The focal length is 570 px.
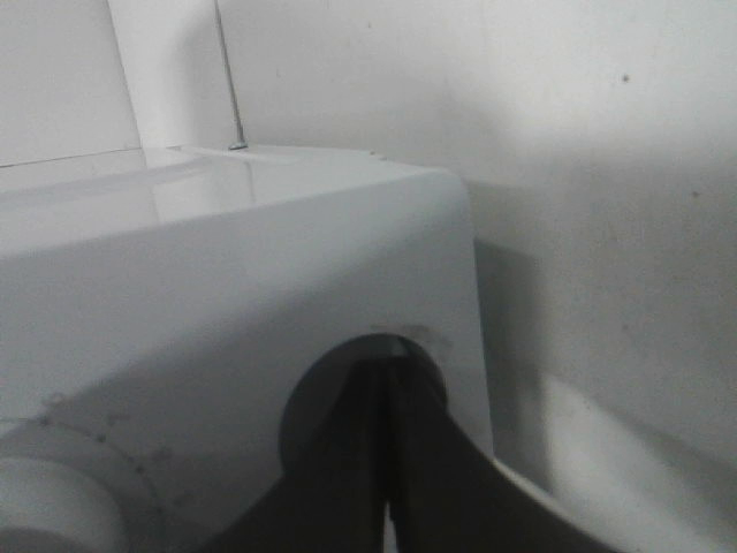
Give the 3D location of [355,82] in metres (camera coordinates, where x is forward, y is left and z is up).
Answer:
(0.180, 0.004, 0.054)

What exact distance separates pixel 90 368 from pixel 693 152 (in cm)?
9.4

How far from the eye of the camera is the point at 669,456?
102mm

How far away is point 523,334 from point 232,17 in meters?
0.224

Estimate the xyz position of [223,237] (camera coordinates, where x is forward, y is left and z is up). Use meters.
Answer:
(0.090, 0.023, 0.003)

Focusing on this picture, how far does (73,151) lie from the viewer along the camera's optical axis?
0.742 metres

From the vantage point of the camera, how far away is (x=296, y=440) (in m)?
0.100

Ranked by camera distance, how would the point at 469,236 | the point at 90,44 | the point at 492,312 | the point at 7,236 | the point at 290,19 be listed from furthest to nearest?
1. the point at 90,44
2. the point at 290,19
3. the point at 492,312
4. the point at 469,236
5. the point at 7,236

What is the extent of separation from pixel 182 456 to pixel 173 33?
38.6 cm

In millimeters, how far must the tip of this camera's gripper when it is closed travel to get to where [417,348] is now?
20

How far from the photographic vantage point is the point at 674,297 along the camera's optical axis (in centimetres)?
9.5

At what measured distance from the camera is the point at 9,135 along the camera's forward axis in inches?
27.78

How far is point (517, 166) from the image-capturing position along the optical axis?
12.2 centimetres

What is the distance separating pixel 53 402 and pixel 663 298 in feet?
0.315

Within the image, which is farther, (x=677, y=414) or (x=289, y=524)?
(x=677, y=414)

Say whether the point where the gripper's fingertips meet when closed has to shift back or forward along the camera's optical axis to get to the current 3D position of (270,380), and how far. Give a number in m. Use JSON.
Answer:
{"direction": "back", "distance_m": 0.024}

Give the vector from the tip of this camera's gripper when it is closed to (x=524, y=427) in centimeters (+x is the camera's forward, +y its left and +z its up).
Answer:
(1.8, -3.7, -1.0)

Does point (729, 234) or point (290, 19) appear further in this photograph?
point (290, 19)

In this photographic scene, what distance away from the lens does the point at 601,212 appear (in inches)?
4.11

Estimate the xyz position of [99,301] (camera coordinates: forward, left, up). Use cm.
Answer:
(8.4, 3.9, -0.7)

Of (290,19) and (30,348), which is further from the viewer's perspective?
(290,19)

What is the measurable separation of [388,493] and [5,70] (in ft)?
2.509

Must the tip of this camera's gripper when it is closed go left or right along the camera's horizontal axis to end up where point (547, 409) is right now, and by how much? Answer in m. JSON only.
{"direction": "right", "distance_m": 0.040}

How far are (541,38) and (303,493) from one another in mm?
89

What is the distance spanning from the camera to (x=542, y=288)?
0.123m

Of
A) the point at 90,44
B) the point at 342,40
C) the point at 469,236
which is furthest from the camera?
the point at 90,44

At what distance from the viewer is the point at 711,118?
83 mm
